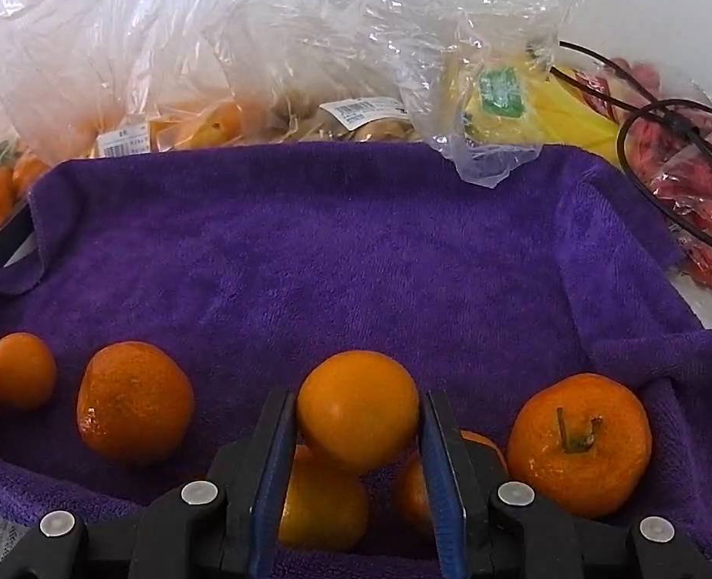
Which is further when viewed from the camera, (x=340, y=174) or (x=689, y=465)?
(x=340, y=174)

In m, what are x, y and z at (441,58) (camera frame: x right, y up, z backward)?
(0.030, 0.080, -0.150)

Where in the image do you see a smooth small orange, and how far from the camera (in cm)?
(359, 411), 10.4 cm

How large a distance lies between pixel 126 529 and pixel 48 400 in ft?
0.460

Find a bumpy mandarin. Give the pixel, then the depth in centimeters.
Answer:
(133,402), 13.6 centimeters

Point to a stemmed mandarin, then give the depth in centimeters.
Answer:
(578, 444), 10.8 centimeters

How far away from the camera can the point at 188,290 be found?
0.723 ft

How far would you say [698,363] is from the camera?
11.8 centimetres

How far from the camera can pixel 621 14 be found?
11.48 inches

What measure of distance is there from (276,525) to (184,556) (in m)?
0.025

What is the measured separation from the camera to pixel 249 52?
0.237 metres

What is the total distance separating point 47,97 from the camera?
0.228 m

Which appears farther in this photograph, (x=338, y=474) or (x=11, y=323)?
(x=11, y=323)

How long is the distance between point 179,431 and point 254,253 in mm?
112

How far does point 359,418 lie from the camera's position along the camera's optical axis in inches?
4.05

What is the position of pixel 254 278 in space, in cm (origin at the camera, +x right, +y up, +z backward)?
(-4.8, 0.5, -22.3)

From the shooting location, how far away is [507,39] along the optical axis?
20.1cm

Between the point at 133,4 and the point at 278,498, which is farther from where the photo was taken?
the point at 133,4

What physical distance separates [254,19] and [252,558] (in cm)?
23.7

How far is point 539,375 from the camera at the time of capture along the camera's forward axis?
0.169 metres
